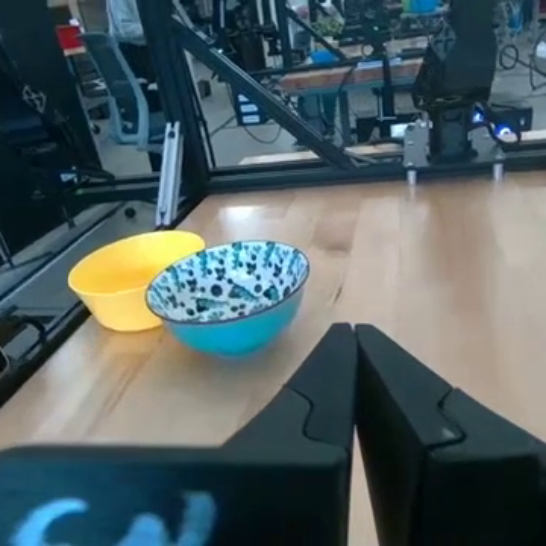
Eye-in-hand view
The real-world width of the blue-green patterned bowl located at (x=226, y=294) is close to 119mm.
The distance from the camera to the plain yellow bowl located at (x=112, y=275) is 471mm.
Looking through the camera, the blue-green patterned bowl located at (x=226, y=294) is about 422mm away.
